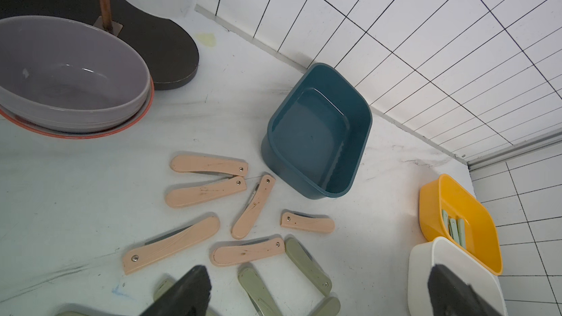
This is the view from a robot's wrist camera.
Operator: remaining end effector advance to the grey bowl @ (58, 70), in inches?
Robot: 7.1
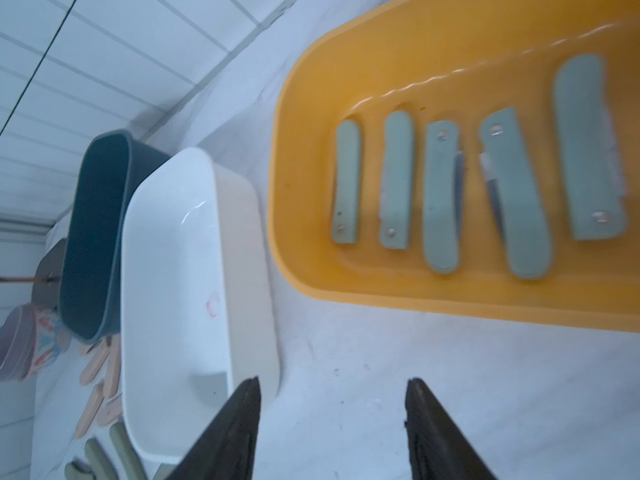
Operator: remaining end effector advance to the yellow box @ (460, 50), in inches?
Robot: 6.1
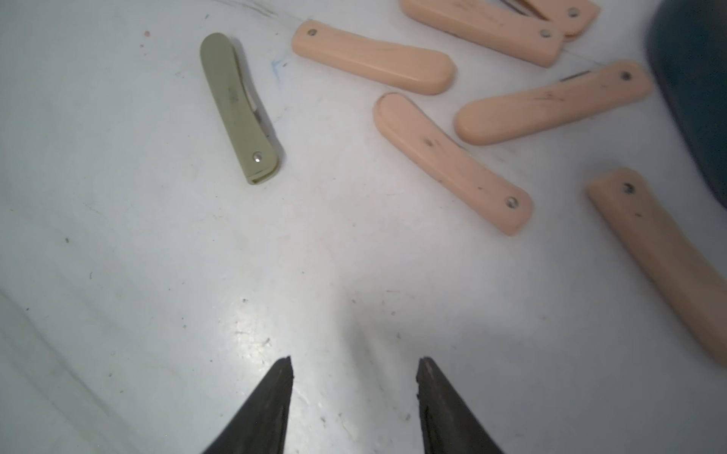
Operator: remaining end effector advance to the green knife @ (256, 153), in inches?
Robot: 3.4
